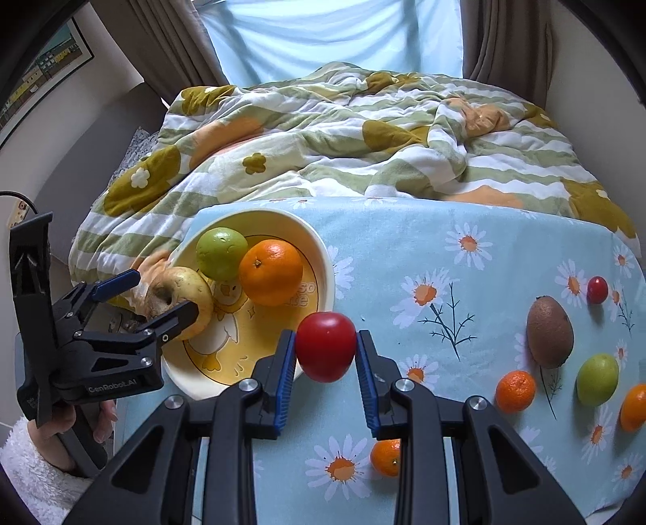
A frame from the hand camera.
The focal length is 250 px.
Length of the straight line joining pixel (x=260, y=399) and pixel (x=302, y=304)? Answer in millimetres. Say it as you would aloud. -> one hundred fifty millimetres
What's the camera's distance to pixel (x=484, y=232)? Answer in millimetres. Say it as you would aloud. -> two hundred twenty-two millimetres
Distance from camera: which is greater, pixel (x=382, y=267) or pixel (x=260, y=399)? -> pixel (x=382, y=267)
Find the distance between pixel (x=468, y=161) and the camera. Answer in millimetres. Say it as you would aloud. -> five hundred thirteen millimetres
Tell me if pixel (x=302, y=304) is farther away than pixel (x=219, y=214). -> no
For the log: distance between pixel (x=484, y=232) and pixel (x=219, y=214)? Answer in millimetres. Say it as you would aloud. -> three hundred thirty-seven millimetres
